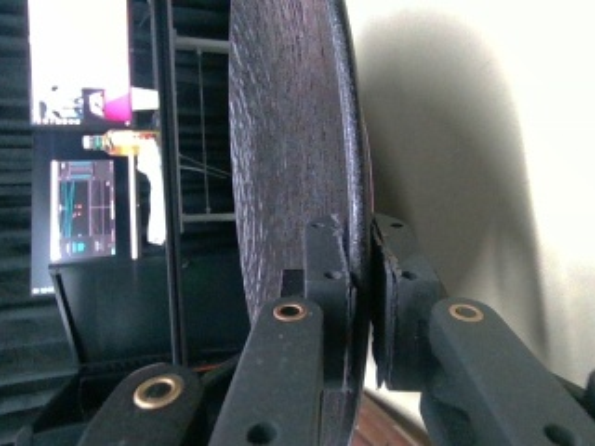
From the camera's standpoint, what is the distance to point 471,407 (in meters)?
0.054

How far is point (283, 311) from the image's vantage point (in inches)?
2.82

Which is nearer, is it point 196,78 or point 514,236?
point 514,236

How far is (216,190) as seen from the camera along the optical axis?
72.46 inches

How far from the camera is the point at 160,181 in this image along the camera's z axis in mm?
1199

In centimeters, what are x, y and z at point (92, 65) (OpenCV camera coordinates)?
(-78.8, -60.5, 158.5)

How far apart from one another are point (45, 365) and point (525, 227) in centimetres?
203.0

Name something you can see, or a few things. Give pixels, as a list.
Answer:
- mat (296, 140)

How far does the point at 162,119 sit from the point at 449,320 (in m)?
1.230

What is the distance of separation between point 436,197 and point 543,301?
0.195ft

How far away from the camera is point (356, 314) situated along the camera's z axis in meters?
0.085

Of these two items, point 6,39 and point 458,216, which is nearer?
point 458,216

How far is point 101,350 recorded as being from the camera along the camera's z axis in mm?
1541

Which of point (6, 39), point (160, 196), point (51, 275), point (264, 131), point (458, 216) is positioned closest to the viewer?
point (458, 216)

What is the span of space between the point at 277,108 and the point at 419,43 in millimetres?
67

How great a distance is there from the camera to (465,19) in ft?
0.467

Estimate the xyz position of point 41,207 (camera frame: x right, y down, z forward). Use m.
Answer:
(-0.910, -0.056, 1.480)

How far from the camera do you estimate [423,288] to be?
7.7cm
